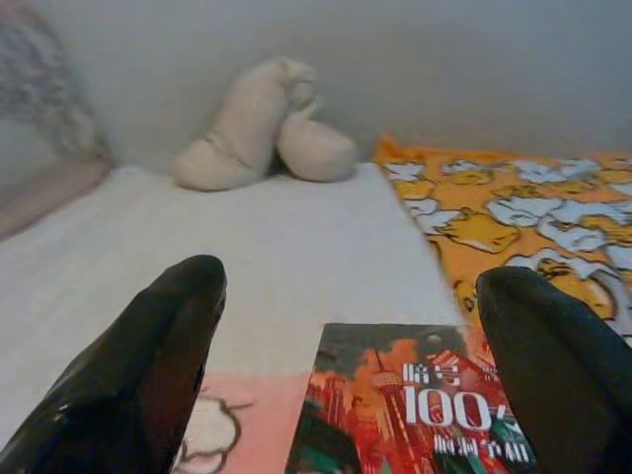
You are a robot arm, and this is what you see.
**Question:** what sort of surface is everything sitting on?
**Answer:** it looks like a bed or similar soft surface with a whitish cover, up against a plain wall.

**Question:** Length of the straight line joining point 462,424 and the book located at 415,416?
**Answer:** 2.5 centimetres

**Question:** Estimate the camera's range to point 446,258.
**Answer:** 64.4 centimetres

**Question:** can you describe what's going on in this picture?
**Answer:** two dark gripper fingers reach in from the bottom corners, with a flat item showing a city-style picture and the number 100 between them. behind it is a pale surface with a soft, lumpy cream thing near the wall. a patterned cloth with cartoon shapes lies on the right.

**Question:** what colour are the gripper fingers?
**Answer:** black

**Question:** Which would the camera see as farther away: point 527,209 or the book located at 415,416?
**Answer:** Point 527,209

